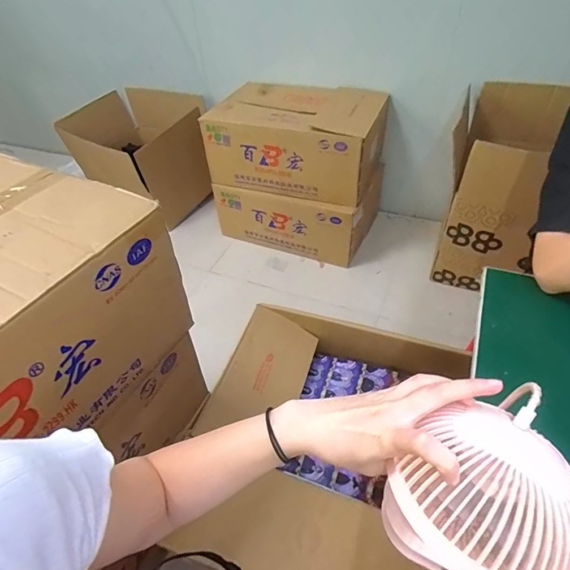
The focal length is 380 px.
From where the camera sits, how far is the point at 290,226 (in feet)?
5.44

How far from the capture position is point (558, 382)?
1.603 feet

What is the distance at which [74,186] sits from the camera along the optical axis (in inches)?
24.45

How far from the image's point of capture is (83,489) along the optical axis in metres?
0.23

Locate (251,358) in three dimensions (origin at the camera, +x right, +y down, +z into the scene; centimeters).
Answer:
(-9.4, 20.8, 108.8)

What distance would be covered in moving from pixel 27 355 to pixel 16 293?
0.08m

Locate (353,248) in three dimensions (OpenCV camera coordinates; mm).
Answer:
(293, -155, 1637)

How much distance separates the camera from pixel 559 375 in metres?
0.50

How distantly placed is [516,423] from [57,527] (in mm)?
332

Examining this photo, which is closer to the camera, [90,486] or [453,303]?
[90,486]

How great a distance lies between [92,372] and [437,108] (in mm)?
1668

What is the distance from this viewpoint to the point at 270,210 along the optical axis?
167.4 cm

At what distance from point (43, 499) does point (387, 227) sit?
73.48 inches

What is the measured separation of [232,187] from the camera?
5.597ft

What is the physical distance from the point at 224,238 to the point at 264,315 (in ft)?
2.71

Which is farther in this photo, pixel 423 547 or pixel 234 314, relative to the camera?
pixel 234 314

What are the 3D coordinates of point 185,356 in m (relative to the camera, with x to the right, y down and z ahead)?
(-0.221, 0.158, 0.850)

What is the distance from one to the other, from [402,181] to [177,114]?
56.64 inches

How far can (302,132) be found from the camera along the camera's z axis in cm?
139.3

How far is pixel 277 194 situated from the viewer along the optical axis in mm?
1632

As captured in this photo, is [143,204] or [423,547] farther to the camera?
[143,204]

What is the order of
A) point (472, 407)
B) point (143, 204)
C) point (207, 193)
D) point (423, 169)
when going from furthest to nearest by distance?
point (207, 193)
point (423, 169)
point (143, 204)
point (472, 407)

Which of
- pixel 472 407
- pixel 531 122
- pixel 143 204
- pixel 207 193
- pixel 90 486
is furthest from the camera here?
pixel 207 193
